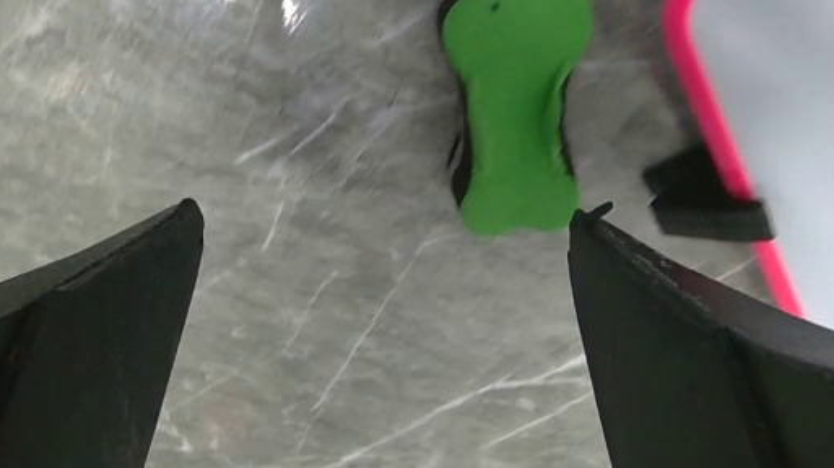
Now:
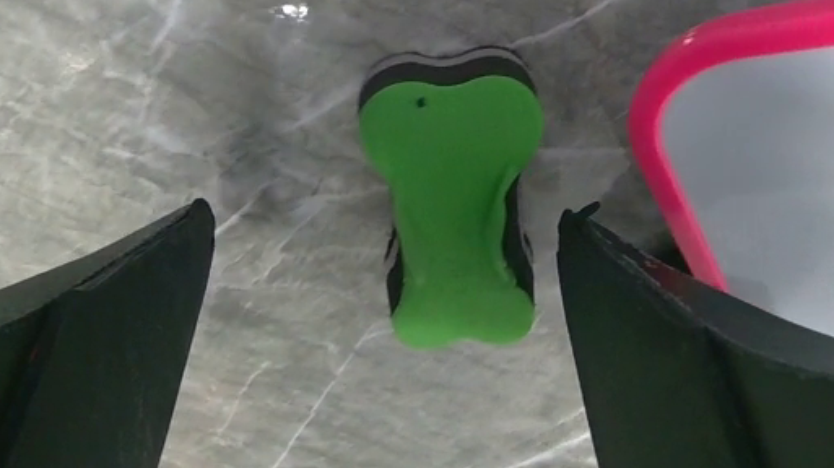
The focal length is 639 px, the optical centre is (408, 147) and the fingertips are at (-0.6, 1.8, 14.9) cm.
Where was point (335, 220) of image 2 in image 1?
[407, 130]
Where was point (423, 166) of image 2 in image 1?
[495, 63]
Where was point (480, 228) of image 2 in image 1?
[538, 120]
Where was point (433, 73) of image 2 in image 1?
out of view
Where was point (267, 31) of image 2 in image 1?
out of view
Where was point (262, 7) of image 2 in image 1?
out of view
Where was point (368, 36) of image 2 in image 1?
out of view
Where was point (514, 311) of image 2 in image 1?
[564, 198]
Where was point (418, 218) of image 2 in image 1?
[488, 111]
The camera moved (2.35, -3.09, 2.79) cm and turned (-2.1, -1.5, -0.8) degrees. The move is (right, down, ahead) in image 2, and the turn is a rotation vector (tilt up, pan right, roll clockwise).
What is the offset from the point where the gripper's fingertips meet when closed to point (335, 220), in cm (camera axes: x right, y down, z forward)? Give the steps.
In image 1: (407, 130)
Lens distortion: small
With the camera's turn undone = (407, 130) rotated by (2.1, 1.5, 0.8) degrees = (424, 107)
Disparity in y = 107 - 220 = -113 px
Pixels from centre = 107 - 147 = -40 px
Depth = (focal length · move down - pixels from centre · move ahead) / disparity = (639 · (-3.09) - (-40) · 2.79) / (-113) = (-1974.51 - (-111.6)) / (-113) = -1862.91 / (-113) = 16.5 cm
Right of the camera = (x - centre x) · depth / focal length = (335 - 408) · 16.5 / 639 = -1.9 cm
Down from the camera = (y - centre y) · depth / focal length = (220 - 147) · 16.5 / 639 = 1.9 cm
Offset = (right, down, depth) - fingertips = (-1.9, 1.9, 16.5) - (-0.6, 1.8, 14.9) = (-1.3, 0.1, 1.6) cm
Between the fingers? maybe
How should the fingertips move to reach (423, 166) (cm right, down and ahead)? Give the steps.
In image 1: (495, 63)
Lens distortion: small
With the camera's turn undone = (495, 63) rotated by (2.1, 1.5, 0.8) degrees = (514, 40)
Disparity in y = 40 - 166 = -126 px
Pixels from centre = 40 - 147 = -107 px
Depth = (focal length · move down - pixels from centre · move ahead) / disparity = (639 · (-3.09) - (-107) · 2.79) / (-126) = (-1974.51 - (-298.53)) / (-126) = -1675.98 / (-126) = 13.3 cm
Right of the camera = (x - centre x) · depth / focal length = (423 - 408) · 13.3 / 639 = 0.3 cm
Down from the camera = (y - centre y) · depth / focal length = (166 - 147) · 13.3 / 639 = 0.4 cm
Offset = (right, down, depth) - fingertips = (0.3, 0.4, 13.3) - (-0.6, 1.8, 14.9) = (0.9, -1.4, -1.6) cm
Between the fingers? no
